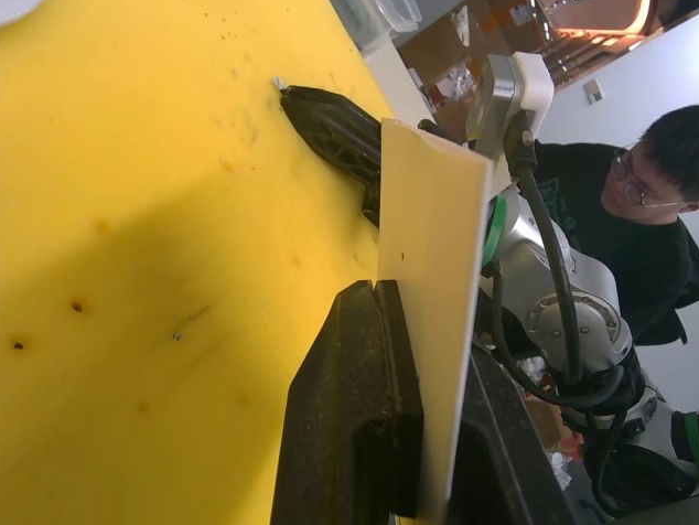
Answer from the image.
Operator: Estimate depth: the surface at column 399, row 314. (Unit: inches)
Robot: 2.8 inches
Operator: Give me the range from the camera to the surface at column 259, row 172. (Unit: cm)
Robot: 18.8 centimetres
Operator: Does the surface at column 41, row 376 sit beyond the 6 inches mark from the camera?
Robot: nope
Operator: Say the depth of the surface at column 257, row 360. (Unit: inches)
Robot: 5.7 inches
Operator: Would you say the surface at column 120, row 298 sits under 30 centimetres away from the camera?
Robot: yep
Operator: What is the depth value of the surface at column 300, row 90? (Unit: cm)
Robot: 22.9 centimetres
